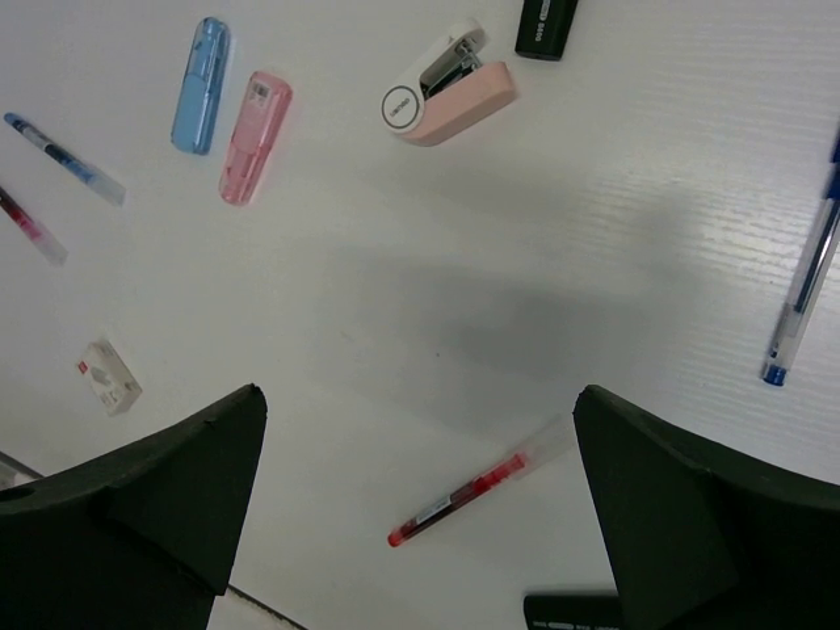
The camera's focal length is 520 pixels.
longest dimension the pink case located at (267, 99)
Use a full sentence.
The estimated length of the pink case located at (267, 99) is 84 millimetres.

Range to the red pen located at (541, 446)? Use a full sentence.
In camera coordinates, the red pen located at (541, 446) has a depth of 287 millimetres.

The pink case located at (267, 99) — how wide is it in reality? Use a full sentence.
Measured across, the pink case located at (267, 99) comes to 26 millimetres.

